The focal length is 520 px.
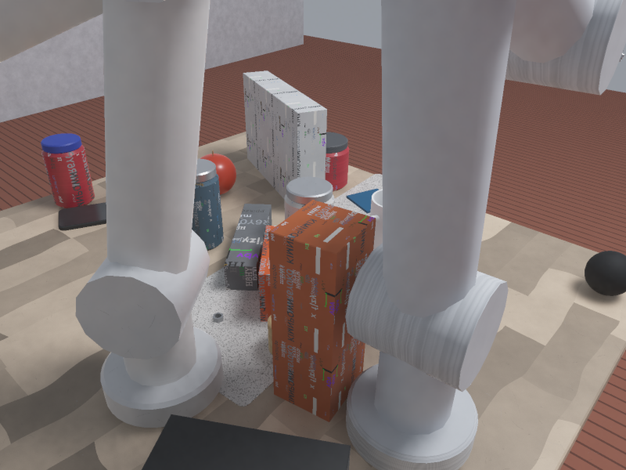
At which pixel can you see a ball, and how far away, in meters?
(606,272), 0.715 meters

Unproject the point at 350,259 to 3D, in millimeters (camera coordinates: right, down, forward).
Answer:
(34, 22, 474)

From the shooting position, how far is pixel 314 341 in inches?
19.92

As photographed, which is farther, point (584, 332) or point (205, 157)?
point (205, 157)

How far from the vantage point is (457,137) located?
319 millimetres

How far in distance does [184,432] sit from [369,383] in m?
0.200

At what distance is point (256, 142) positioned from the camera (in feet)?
3.554

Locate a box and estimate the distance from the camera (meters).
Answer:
(283, 131), 0.923 meters

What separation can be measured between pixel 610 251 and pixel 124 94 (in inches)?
26.32

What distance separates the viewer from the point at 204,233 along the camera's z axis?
81.3 centimetres

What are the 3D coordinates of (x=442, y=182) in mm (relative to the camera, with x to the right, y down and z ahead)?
(84, -34, 340)

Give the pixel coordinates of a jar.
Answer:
(67, 170)

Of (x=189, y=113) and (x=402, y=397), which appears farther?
(x=402, y=397)

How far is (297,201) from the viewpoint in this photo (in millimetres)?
744

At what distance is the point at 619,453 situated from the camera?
137.1 centimetres

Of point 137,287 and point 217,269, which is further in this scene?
point 217,269

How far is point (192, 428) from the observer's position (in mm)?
452

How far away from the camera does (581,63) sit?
17.21 inches

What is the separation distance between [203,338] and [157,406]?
0.338 ft

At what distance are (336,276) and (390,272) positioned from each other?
0.057 m
